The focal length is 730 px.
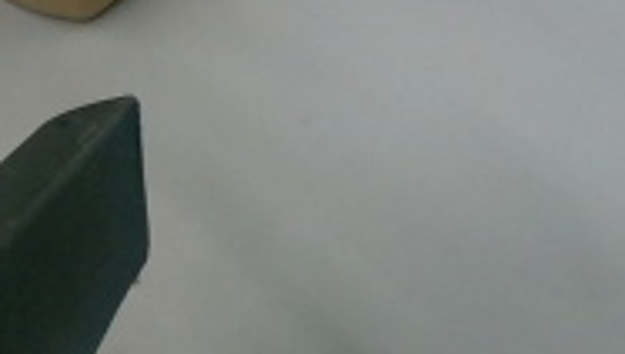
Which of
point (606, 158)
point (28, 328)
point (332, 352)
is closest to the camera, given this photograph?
point (28, 328)

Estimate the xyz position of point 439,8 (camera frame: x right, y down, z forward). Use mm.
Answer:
(36, -47, 197)

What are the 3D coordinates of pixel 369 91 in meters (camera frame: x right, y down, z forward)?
(0.015, -0.022, 0.183)

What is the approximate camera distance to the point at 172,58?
0.609ft

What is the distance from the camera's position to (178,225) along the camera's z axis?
0.538 ft

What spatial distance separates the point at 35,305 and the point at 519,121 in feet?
0.447

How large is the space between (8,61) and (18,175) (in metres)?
0.118

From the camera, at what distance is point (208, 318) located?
154 mm

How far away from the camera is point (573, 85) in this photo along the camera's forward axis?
0.186m

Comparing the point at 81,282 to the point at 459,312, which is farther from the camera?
the point at 459,312

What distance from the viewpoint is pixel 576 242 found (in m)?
0.165

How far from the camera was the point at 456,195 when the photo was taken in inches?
6.69

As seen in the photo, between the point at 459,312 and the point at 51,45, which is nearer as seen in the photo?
the point at 459,312

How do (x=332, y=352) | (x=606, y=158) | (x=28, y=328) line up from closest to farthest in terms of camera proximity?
(x=28, y=328)
(x=332, y=352)
(x=606, y=158)

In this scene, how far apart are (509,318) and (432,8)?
0.287 feet

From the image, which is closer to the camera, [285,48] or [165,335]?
[165,335]

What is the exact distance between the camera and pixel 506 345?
0.505 feet

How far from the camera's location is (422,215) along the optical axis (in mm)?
167

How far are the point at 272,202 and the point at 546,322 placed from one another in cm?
6.5

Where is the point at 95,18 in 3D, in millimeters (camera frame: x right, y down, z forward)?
(-57, -42, 190)

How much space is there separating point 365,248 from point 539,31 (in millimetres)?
82

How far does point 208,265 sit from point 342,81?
0.058 meters

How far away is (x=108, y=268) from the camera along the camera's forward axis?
0.088 meters
